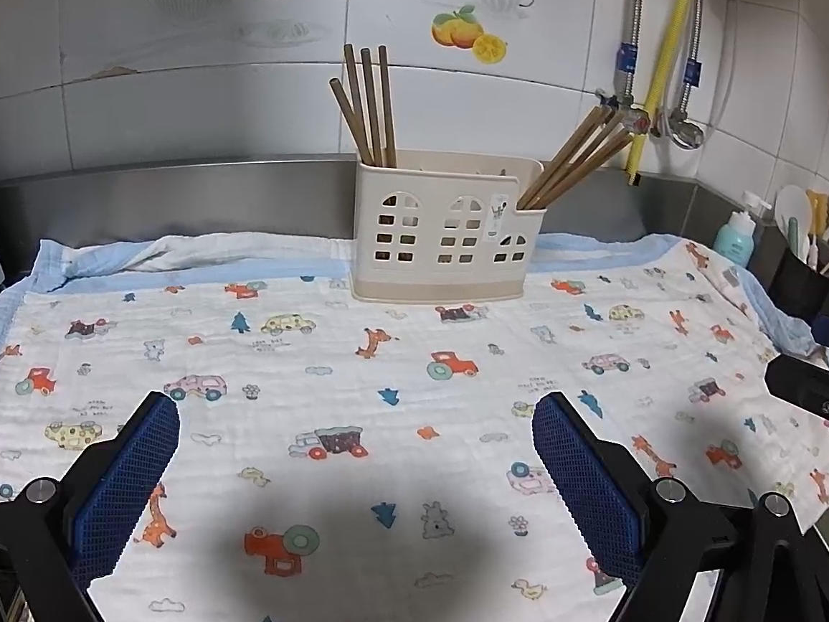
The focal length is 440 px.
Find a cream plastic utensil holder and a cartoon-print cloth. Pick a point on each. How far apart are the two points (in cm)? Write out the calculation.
Cream plastic utensil holder: at (440, 229), depth ≈ 41.2 cm
Cartoon-print cloth: at (356, 540), depth ≈ 23.4 cm
Difference across the image ≈ 21.8 cm
Depth difference = 41.2 − 23.4 = 17.8 cm
Distance = √(difference across the image² + depth difference²) = √(21.8² + 17.8²) = 28.1 cm
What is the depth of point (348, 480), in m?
0.27
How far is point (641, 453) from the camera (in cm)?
28.2
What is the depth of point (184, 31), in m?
0.40
